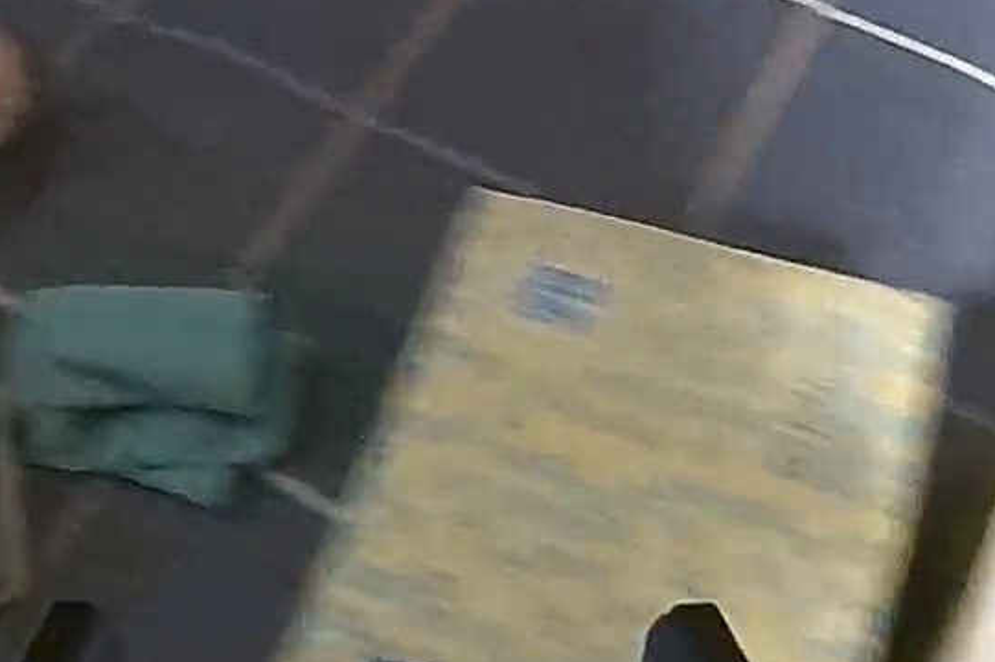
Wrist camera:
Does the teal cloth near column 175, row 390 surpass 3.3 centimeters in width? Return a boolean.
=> true
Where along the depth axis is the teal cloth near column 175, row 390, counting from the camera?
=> Approximately 0.245 meters.
